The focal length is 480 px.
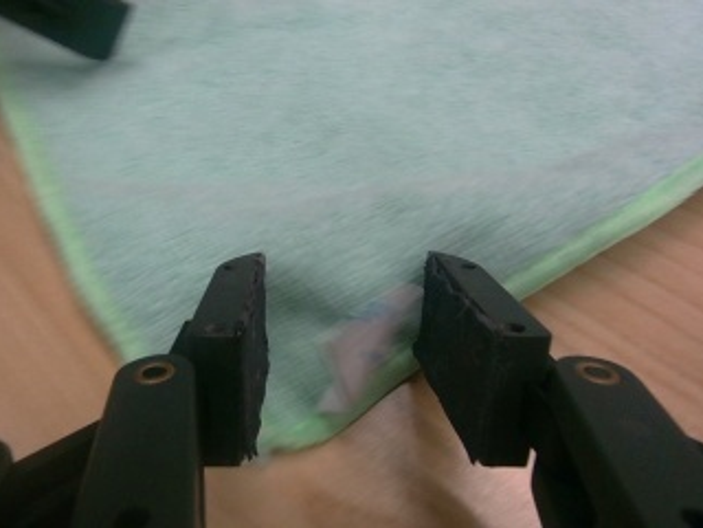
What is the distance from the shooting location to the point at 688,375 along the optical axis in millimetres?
116

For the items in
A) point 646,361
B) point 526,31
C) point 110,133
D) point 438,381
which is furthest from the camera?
point 526,31

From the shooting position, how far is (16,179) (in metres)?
0.15

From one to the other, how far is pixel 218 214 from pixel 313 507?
77 mm

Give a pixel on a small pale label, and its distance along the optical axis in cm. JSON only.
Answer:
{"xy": [367, 344], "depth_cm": 9.9}

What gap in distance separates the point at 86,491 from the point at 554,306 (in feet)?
0.35

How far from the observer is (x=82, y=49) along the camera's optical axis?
158 millimetres

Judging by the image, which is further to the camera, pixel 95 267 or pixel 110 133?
pixel 110 133

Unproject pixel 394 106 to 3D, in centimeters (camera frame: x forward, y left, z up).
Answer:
(16.2, -1.4, 5.3)

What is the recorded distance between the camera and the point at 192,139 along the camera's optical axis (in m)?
0.15

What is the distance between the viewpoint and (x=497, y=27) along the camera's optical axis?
0.18m

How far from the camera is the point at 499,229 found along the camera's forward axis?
119 mm

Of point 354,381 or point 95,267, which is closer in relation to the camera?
point 354,381

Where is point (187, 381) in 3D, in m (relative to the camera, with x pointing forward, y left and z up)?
(0.064, 0.023, -0.016)

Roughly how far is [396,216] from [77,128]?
0.387 ft

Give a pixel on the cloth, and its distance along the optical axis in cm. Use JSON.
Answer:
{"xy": [367, 144], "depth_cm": 15.2}

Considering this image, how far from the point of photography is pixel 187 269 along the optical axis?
4.55 inches

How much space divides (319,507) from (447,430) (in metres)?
0.03

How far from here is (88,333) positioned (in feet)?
0.39
